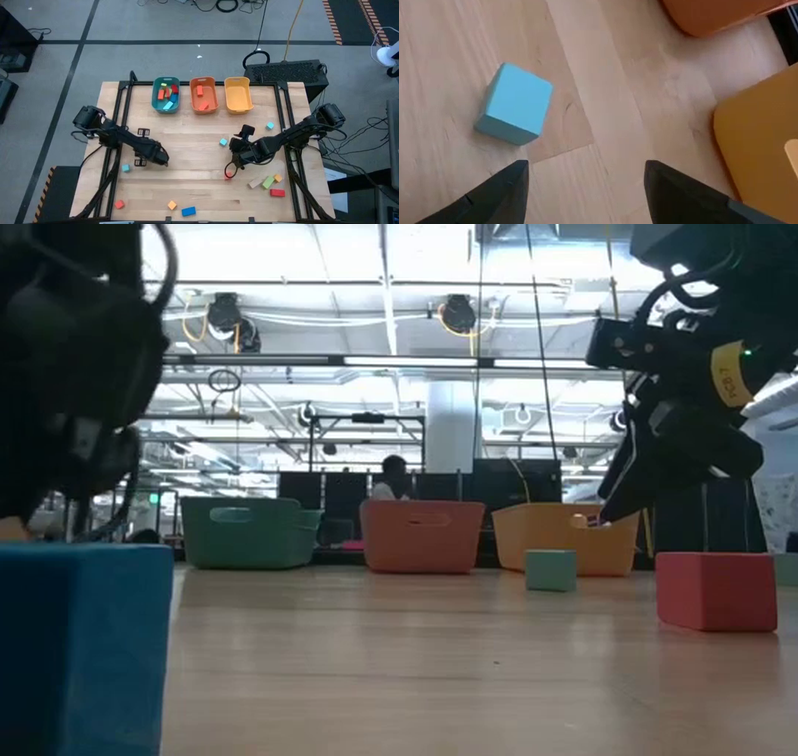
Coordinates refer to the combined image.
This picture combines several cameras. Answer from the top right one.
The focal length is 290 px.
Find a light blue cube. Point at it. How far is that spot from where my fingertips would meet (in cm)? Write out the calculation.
Where the fingertips would meet: at (587, 170), depth ≈ 10.9 cm
Light blue cube: at (513, 104), depth ≈ 14.1 cm
Forward = object depth - fingertip depth = 14.1 - 10.9 = 3.2 cm
Right of the fingertips ≈ -3.3 cm
Down from the fingertips ≈ -2.7 cm
Distance = √(forward² + right² + down²) = √(3.2² + (-3.3)² + (-2.7)²) = 5.3 cm
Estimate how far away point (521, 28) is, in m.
0.189
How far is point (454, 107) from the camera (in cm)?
15.7
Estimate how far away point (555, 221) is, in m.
0.165
